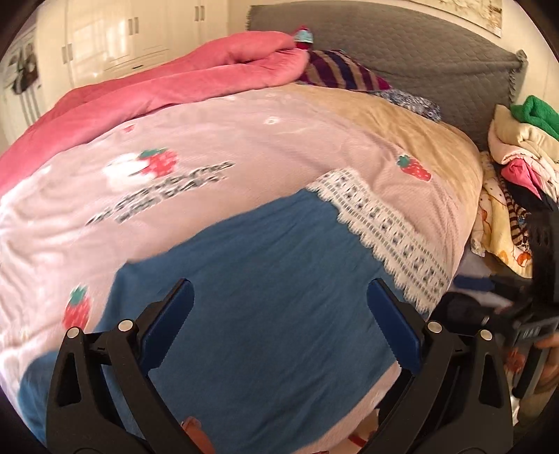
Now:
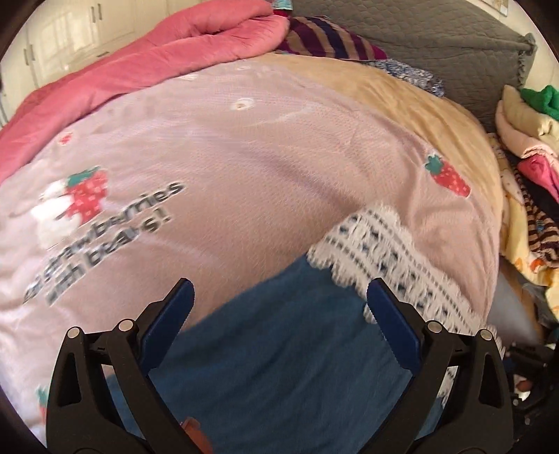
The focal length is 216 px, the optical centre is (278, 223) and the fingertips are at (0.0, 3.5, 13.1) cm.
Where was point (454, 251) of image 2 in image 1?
[410, 207]
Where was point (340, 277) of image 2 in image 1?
[323, 196]
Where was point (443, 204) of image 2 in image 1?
[404, 182]
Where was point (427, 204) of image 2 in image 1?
[391, 181]
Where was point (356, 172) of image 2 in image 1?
[343, 162]
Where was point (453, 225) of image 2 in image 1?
[411, 194]
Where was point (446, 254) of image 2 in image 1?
[402, 206]
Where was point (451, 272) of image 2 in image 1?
[406, 216]
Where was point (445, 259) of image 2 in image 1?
[401, 208]
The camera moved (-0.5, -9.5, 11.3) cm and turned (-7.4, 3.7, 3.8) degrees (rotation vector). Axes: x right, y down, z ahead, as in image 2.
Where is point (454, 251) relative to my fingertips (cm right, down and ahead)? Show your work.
Same point in image 1: (410, 207)
Lens distortion: too large to triangulate
Depth ≈ 15.1 cm
Right of the camera ≈ 16.5 cm
Down from the camera ≈ 2.7 cm
Offset = (right, down, depth) − fingertips = (16.5, 2.7, 15.1) − (0.0, 3.5, 13.1) = (16.5, -0.8, 2.0) cm
Is that point where the fingertips would close? no
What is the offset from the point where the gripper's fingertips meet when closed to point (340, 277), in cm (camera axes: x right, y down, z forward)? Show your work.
Same point in image 1: (323, 196)
Lens distortion: small
With the camera's turn undone = (323, 196) rotated by (7.4, -3.7, -3.8) degrees = (307, 165)
Disparity in y = 165 − 277 = -112 px
Pixels from centre = 165 − 223 = -58 px
Depth = (focal length × move down − pixels from centre × move ahead) / disparity = (216 × (-9.5) − (-58) × 11.3) / (-112) = (-2052 − (-655.4)) / (-112) = -1396.6 / (-112) = 12.5 cm
Right of the camera ≈ 3.8 cm
Down from the camera ≈ 3.3 cm
Offset = (right, down, depth) − fingertips = (3.8, 3.3, 12.5) − (0.0, 3.5, 13.1) = (3.8, -0.2, -0.6) cm
Is that point where the fingertips would close? maybe
